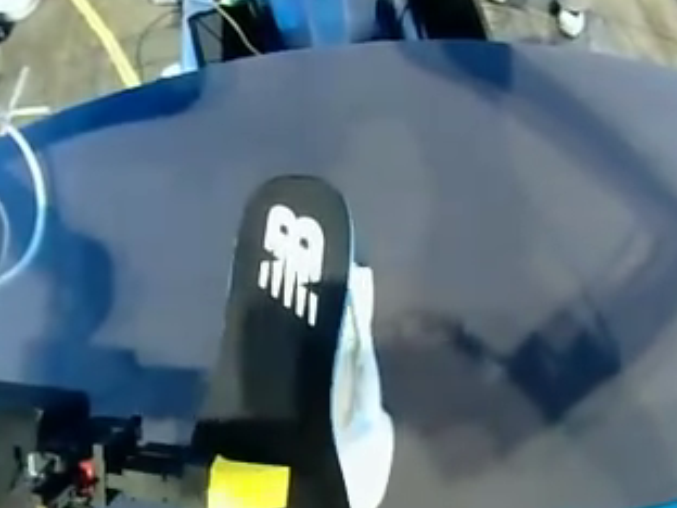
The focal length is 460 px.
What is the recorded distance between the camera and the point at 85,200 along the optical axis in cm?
56.8

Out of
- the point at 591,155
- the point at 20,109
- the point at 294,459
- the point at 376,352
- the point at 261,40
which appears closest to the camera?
the point at 294,459

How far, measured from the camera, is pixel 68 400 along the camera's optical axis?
0.642ft

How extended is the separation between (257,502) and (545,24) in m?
1.830

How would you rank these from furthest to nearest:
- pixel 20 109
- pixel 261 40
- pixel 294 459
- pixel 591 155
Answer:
pixel 20 109
pixel 261 40
pixel 591 155
pixel 294 459

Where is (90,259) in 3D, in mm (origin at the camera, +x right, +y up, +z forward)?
(-327, 4, 550)

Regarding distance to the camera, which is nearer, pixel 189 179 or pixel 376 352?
pixel 376 352

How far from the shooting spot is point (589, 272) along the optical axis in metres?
0.515

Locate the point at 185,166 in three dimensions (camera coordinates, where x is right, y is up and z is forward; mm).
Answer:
(-192, 119, 567)

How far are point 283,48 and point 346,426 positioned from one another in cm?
95.5

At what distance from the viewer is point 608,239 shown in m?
0.523

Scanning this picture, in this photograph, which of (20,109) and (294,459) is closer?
(294,459)

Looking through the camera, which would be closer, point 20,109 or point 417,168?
point 417,168

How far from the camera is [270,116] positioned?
1.884 ft

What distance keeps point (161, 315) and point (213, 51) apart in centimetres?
88.3

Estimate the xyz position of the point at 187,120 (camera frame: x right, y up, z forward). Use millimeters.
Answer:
(-193, 187, 581)

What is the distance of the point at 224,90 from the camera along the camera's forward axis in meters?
0.588

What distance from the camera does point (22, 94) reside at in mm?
1559

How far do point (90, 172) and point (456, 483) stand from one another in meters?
0.628

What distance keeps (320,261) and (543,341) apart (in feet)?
1.263

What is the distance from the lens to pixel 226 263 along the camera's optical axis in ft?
1.762

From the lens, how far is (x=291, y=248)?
22.8cm

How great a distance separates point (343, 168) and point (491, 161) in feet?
0.606
